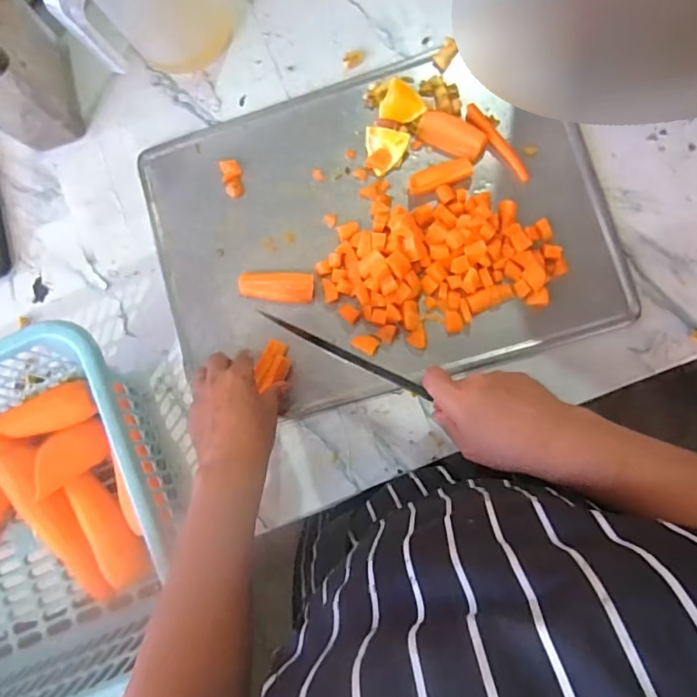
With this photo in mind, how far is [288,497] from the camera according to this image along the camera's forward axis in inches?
21.09

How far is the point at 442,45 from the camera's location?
0.545 m

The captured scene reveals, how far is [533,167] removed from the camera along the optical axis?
1.728 feet

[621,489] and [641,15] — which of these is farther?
[641,15]

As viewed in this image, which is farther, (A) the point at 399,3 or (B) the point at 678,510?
(A) the point at 399,3

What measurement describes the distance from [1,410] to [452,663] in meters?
0.562

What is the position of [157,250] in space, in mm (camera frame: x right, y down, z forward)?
(-210, -108, 577)

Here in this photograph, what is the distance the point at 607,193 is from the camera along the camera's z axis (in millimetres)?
511

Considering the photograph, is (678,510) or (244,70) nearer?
(678,510)

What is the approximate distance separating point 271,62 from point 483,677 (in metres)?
0.600

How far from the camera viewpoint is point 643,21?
502 mm

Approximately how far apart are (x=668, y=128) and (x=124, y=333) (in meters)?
0.594

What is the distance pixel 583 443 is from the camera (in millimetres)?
350

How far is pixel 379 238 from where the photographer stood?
1.735 ft

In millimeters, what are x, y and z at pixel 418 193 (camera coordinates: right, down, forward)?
(71, -158, 535)

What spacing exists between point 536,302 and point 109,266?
0.457 metres

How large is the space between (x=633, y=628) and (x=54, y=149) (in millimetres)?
681

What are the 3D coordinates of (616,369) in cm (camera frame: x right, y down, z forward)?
(25.4, 2.0, 49.9)

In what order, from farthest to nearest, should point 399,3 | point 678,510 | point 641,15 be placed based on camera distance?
1. point 399,3
2. point 641,15
3. point 678,510

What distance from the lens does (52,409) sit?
55.5 centimetres

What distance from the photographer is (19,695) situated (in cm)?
48.5

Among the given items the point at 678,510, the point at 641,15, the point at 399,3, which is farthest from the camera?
the point at 399,3

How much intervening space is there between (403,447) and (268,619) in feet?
0.670
